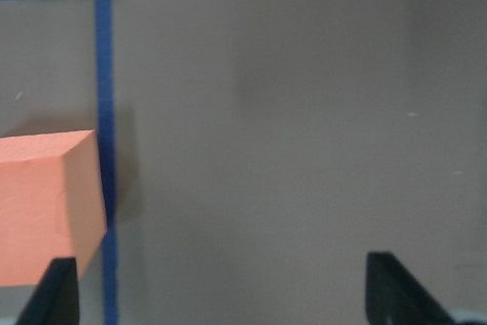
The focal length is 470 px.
Centering the tool tip on the small orange matte foam cube at column 25, row 200 calls for a sideways translation of 3.4 in left.
From the lens, the small orange matte foam cube at column 25, row 200 is about 8.7 in away.
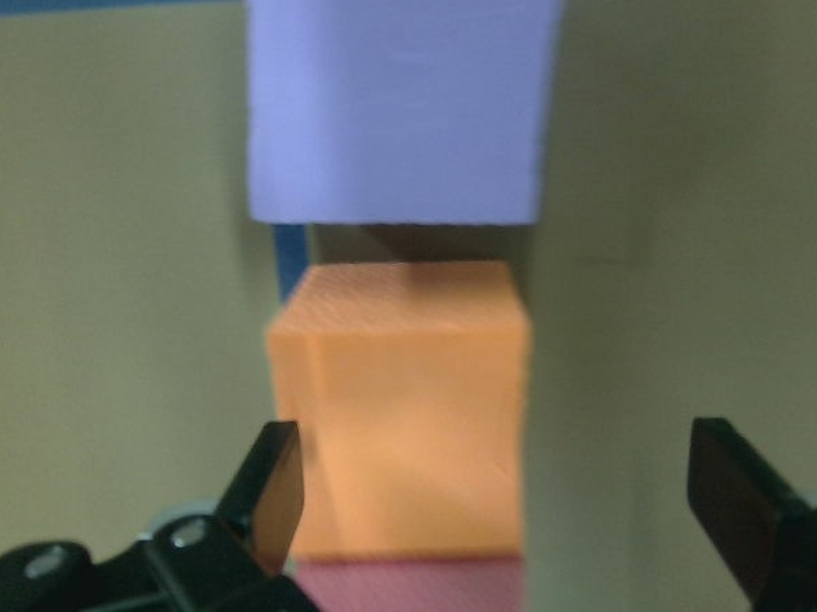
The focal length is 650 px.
Centering the tool tip on the purple block at column 401, row 62 calls for a sideways translation of 0.8 in left.
From the lens, the purple block at column 401, row 62 is about 4.6 in away.
